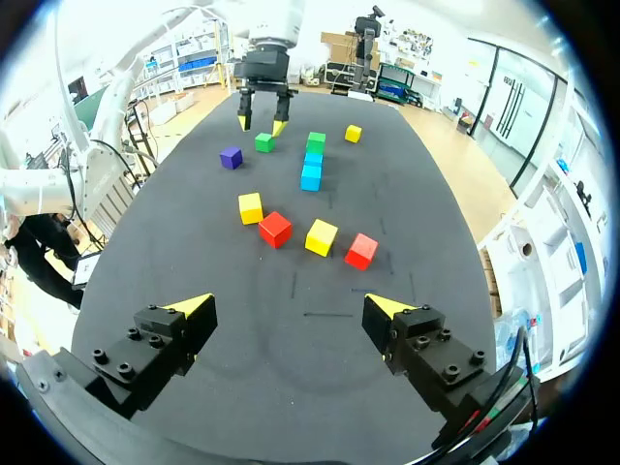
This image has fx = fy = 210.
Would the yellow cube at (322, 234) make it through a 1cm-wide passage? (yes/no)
no
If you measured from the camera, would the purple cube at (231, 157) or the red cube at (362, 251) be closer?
the red cube
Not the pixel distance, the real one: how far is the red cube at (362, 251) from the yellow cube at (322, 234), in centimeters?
5.4cm
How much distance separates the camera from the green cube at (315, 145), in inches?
13.4in
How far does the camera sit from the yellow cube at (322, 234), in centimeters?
24.7cm
